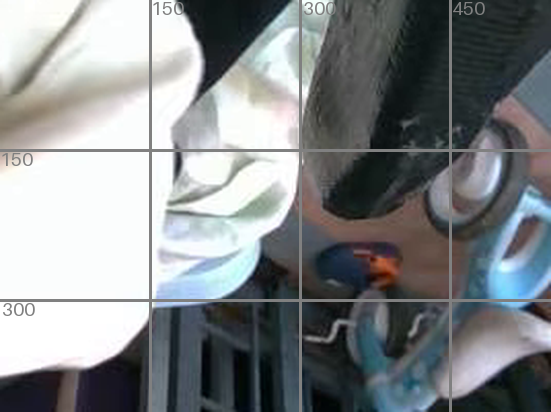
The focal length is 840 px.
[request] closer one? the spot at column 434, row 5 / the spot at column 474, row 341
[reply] The spot at column 434, row 5
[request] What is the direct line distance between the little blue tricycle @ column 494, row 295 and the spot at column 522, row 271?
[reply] Approximately 3.3 inches
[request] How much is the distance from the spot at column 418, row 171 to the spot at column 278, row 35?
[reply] Approximately 7.9 inches
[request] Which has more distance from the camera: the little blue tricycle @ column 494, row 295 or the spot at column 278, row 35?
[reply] The little blue tricycle @ column 494, row 295
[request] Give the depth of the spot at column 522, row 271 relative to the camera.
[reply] Approximately 48.4 inches
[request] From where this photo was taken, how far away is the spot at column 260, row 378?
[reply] Approximately 51.9 inches
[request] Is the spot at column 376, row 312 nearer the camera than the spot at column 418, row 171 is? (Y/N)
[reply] N
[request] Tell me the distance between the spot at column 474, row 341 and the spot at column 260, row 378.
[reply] Approximately 13.4 inches
